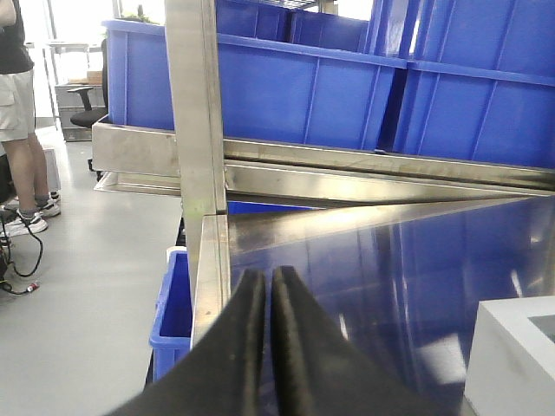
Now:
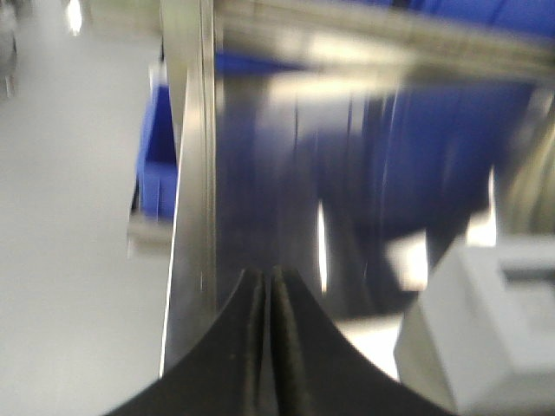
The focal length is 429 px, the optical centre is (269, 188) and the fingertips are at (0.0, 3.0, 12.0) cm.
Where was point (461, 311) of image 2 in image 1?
[507, 376]
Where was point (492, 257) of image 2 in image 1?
[520, 312]
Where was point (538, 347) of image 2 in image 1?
out of view
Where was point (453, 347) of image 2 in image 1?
out of view
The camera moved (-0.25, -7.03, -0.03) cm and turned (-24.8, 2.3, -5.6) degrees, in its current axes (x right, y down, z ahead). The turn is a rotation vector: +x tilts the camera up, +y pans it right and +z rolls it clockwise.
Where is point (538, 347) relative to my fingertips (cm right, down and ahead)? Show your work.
In image 1: out of view, so can't triangulate
Depth by eye ≈ 24.1 cm
Right of the camera ≈ 14.9 cm
Down from the camera ≈ 8.9 cm
From the fingertips = (right, down, depth) − fingertips = (14.9, 8.9, 24.1) − (0.0, 3.0, 12.0) = (14.9, 5.9, 12.1) cm
Between the fingers? no
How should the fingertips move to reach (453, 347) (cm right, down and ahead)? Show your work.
In image 1: out of view, so can't triangulate
Depth by eye ≈ 29.1 cm
Right of the camera ≈ 12.3 cm
Down from the camera ≈ 10.7 cm
From the fingertips = (right, down, depth) − fingertips = (12.3, 10.7, 29.1) − (0.0, 3.0, 12.0) = (12.3, 7.7, 17.1) cm
Between the fingers? no
